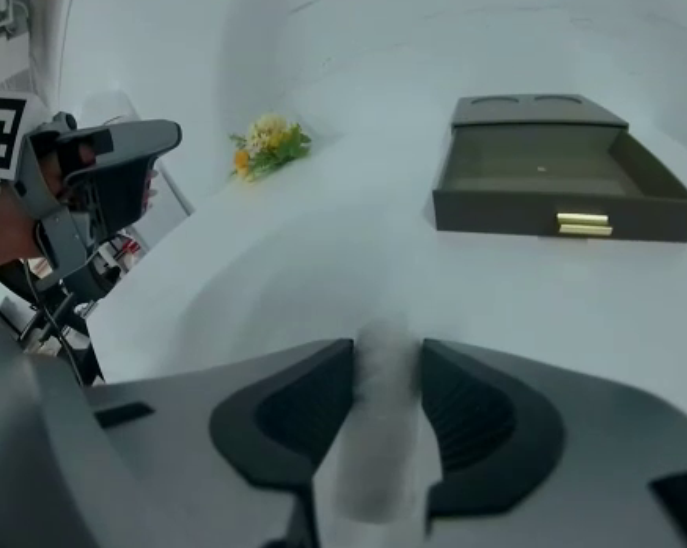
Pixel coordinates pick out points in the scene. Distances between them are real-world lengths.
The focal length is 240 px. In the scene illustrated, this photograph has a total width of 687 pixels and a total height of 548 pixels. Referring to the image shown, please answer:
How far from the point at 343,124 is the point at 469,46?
27.8cm

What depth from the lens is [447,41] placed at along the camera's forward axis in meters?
0.228

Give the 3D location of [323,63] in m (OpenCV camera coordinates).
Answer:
(-0.055, -0.381, 0.338)

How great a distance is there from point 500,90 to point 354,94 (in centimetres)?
26.2

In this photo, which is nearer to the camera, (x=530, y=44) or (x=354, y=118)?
(x=530, y=44)

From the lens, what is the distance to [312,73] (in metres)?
0.361

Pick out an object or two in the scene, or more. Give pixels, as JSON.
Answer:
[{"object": "white desk", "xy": [637, 328]}, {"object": "open drawer", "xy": [558, 176]}]

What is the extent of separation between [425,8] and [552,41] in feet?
0.660

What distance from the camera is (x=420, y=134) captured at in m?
0.334

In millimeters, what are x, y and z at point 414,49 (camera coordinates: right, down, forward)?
(98, -350, 259)

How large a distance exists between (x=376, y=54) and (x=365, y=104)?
0.312 ft

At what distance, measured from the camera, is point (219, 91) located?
0.490 m

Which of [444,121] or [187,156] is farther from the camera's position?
[187,156]

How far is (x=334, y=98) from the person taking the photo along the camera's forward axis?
15.15 inches

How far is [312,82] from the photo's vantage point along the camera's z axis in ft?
1.235

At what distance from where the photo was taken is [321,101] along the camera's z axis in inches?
15.79

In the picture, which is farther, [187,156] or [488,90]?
[187,156]

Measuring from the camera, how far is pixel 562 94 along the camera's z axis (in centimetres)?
19.7
